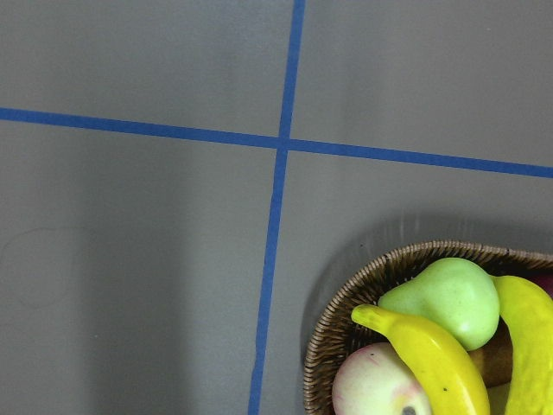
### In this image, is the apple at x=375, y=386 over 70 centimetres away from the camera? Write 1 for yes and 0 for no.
0

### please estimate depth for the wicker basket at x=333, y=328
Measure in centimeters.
Around 33.1 centimetres.

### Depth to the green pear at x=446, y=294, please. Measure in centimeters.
Around 29.6 centimetres.

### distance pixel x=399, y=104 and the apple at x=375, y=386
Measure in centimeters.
Around 23.7 centimetres.

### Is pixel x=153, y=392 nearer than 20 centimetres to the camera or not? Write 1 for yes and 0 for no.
0

